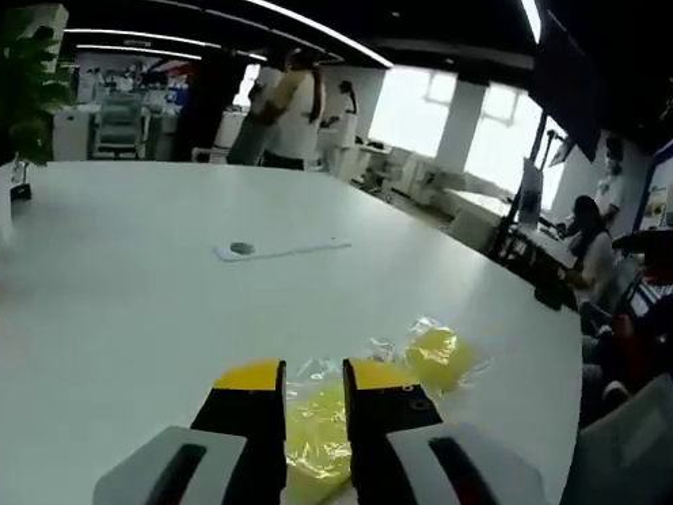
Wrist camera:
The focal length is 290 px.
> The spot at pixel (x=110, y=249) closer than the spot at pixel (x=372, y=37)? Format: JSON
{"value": true}
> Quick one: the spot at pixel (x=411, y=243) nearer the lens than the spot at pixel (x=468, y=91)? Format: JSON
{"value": true}
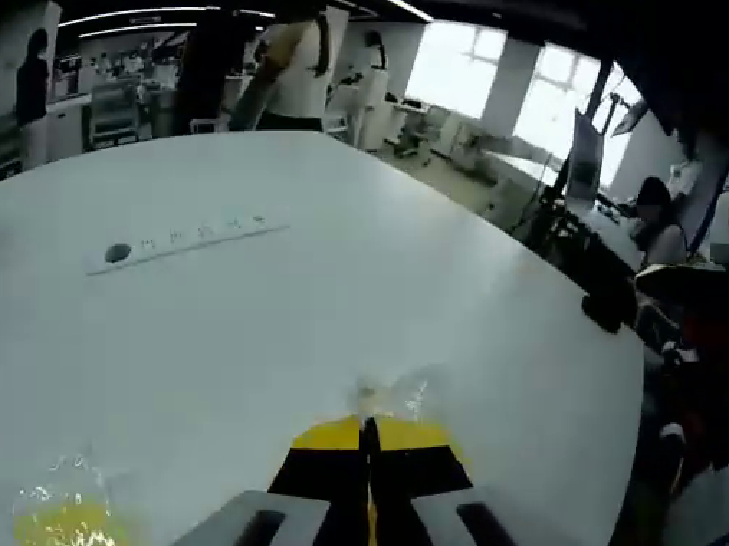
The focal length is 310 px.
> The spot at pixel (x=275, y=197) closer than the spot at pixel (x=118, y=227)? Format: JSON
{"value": false}
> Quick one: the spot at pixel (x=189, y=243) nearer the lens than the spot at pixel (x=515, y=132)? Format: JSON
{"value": true}
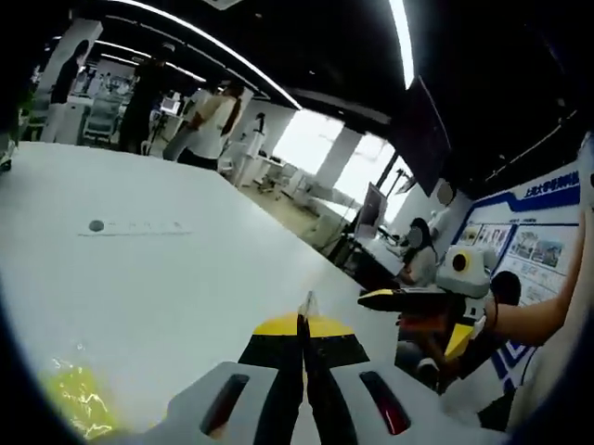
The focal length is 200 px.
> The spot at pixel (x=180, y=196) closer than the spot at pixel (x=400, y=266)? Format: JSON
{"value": true}
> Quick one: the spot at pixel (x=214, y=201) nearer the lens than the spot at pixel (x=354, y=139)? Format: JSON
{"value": true}
